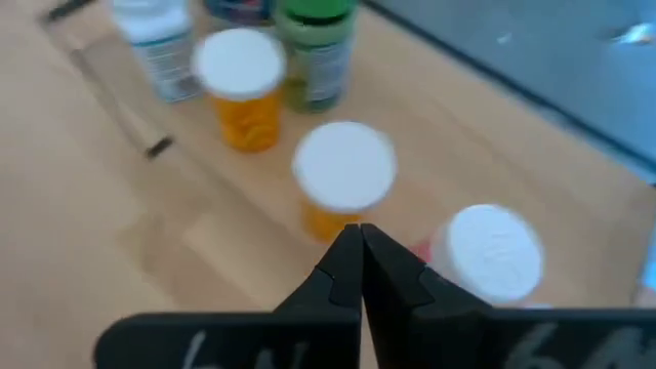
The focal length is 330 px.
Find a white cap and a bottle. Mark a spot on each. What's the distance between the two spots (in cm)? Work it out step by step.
White cap: pixel (344, 159), depth ≈ 15.2 cm
Bottle: pixel (154, 21), depth ≈ 18.1 cm
Offset in the image plane ≈ 13.0 cm
Depth offset = 18.1 - 15.2 = 2.9 cm
Total distance = √(offset in the image plane² + depth offset²) = √(13.0² + 2.9²) = 13.3 cm
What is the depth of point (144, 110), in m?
0.228
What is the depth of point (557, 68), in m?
1.351
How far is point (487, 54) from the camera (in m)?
1.347
